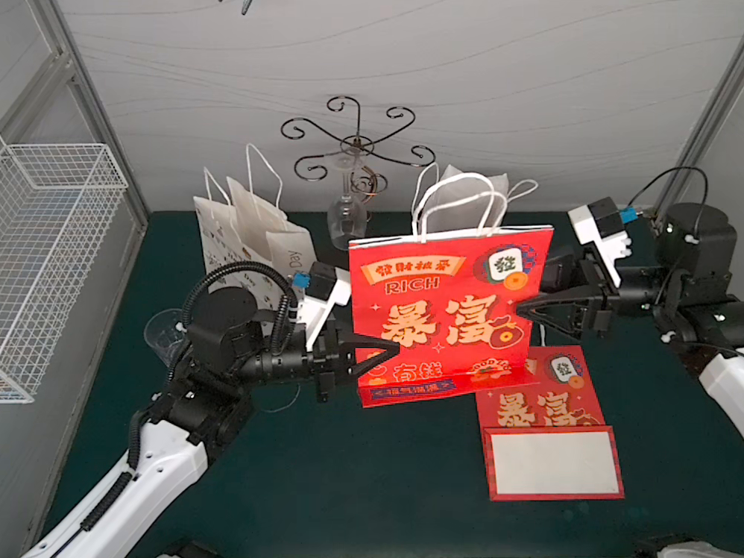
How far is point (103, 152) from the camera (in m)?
0.767
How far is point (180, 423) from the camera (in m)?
0.533
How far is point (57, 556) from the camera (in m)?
0.428
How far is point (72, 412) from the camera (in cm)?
98.6
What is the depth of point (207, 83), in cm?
100.5
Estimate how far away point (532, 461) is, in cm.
87.2
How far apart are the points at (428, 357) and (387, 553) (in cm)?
35.6
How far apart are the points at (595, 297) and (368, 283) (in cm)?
23.6
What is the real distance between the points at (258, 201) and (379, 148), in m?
0.217
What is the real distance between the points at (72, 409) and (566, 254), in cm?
89.8
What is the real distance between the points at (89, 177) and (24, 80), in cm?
29.8
